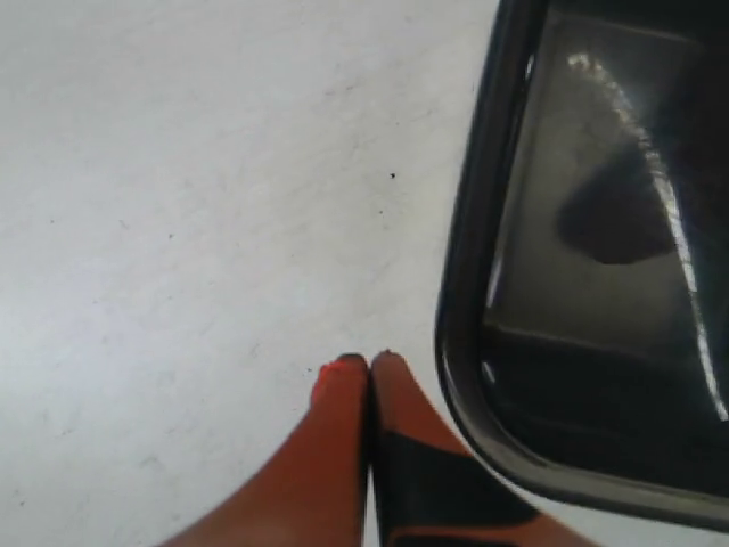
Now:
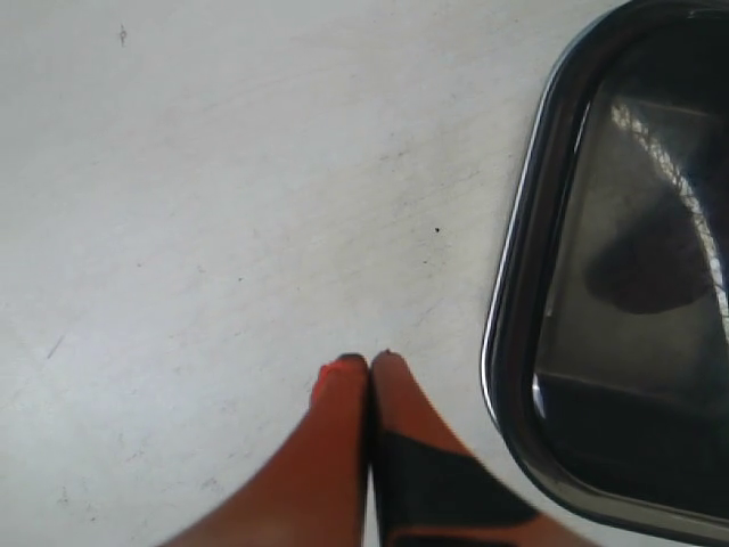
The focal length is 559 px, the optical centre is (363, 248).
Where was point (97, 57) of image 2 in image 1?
out of view
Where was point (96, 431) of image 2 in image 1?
[17, 409]
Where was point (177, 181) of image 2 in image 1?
[90, 124]
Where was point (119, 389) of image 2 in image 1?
[39, 362]
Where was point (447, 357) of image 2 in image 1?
[405, 315]
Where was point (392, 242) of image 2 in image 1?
[342, 190]
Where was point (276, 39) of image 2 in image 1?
out of view
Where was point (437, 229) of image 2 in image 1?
[393, 175]
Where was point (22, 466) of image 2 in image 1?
out of view
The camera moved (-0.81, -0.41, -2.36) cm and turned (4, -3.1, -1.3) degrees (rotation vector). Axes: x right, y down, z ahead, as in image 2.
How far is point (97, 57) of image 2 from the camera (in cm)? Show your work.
Same point in image 1: out of view, so can't triangulate
Estimated depth ≈ 22.8 cm
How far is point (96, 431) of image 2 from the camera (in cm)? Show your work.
Same point in image 1: (17, 409)
Lens distortion: small
With the camera's turn undone = (17, 409) rotated by (-4, 3.1, 1.3) degrees = (47, 439)
Parallax in x = 47 - 96 = -49 px
Pixels from centre = 47 - 363 = -316 px
Depth = (focal length * move right - pixels from centre * move ahead) / parallax = (559 * (-0.81) - (-316) * (-2.36)) / (-49) = (-452.79 - 745.76) / (-49) = -1198.55 / (-49) = 24.5 cm
